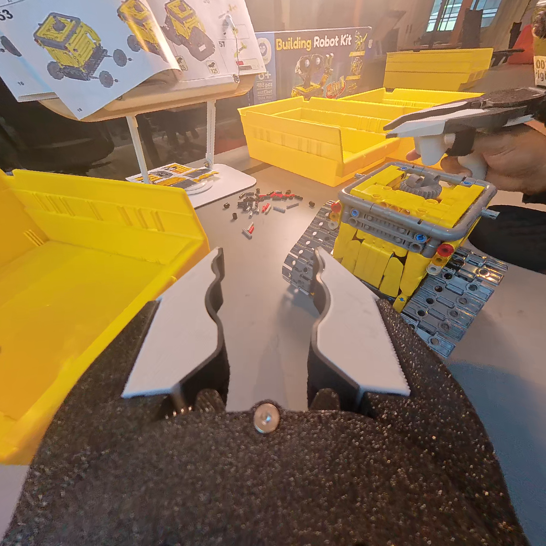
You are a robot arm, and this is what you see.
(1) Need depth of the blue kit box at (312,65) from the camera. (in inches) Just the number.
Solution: 22.6
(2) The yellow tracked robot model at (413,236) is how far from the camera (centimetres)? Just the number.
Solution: 15.4
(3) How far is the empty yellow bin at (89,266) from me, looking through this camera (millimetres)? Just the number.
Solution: 300
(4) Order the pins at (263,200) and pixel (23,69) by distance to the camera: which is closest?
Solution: pixel (23,69)
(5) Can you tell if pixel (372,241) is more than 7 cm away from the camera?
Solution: yes
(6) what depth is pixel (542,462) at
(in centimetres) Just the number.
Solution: 14.6
